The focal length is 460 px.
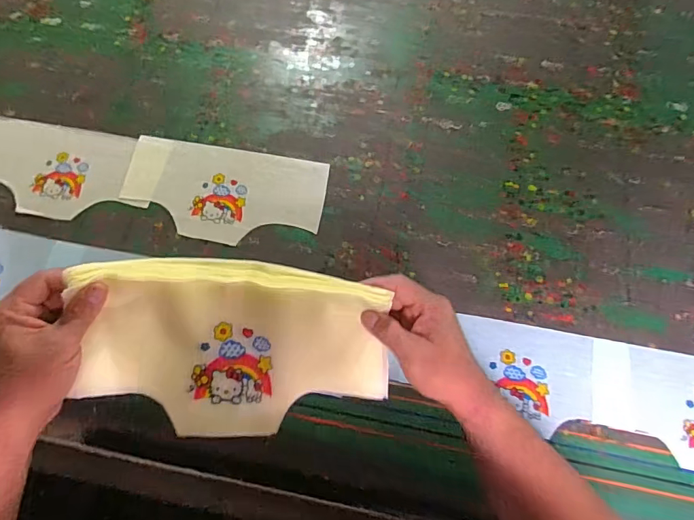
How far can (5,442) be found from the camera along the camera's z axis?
34.2cm

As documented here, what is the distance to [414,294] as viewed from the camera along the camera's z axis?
449mm

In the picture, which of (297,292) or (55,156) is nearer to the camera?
(297,292)

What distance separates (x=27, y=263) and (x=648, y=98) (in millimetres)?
980

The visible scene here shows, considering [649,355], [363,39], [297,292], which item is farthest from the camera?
[363,39]

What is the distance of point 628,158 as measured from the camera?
0.72m

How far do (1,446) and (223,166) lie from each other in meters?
0.46

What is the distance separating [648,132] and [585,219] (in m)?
0.20

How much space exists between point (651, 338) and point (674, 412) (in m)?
0.09

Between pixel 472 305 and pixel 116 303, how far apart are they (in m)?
0.44

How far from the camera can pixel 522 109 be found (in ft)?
2.45

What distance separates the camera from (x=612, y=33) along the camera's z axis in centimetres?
81.8

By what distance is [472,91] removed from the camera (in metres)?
0.76

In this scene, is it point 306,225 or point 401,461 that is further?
point 306,225

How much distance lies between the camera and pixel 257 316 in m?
0.45

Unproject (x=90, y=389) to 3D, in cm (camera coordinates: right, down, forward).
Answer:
(-23.0, 11.6, 38.8)

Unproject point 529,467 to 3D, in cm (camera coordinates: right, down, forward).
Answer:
(16.1, 18.5, 42.5)

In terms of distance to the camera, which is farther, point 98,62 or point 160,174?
point 98,62

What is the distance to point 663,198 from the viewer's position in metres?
0.68

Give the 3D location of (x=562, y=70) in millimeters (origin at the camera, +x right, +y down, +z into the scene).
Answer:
(345, -308, 777)

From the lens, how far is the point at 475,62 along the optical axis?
0.78 meters

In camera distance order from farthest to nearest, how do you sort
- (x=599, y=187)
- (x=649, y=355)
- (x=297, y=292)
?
(x=599, y=187) → (x=649, y=355) → (x=297, y=292)

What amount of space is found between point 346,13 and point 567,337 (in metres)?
0.63
